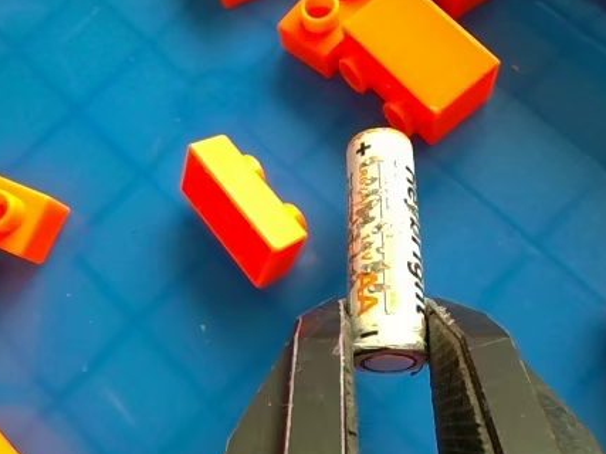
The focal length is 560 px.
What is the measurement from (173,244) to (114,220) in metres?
0.02

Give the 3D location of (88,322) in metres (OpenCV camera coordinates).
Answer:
(-0.050, 0.023, 0.133)

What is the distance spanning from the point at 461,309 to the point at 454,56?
0.223 feet

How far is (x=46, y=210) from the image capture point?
13.8 cm

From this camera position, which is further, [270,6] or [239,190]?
[270,6]

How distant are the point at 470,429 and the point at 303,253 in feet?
0.24

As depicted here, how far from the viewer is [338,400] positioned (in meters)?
0.07

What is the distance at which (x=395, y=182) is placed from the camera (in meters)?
0.11

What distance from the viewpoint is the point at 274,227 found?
0.12m

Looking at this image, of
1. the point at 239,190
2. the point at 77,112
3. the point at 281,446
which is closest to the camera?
the point at 281,446

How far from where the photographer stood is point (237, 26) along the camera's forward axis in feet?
0.51

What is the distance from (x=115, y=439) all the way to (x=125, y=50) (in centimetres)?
10.0

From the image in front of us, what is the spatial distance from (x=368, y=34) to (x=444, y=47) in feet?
0.06

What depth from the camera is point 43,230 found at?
138 millimetres

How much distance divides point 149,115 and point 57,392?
0.07 metres

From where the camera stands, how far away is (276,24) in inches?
6.14

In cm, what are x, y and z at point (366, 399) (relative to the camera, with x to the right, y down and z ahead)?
(1.4, 3.9, 12.2)

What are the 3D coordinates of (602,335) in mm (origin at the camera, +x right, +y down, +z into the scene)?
(68, 25, 122)

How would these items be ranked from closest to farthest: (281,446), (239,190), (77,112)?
(281,446), (239,190), (77,112)

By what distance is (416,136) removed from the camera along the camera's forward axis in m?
0.14

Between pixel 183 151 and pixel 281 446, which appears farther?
pixel 183 151

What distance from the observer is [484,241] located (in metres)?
0.13

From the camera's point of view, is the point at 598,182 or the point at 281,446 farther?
the point at 598,182
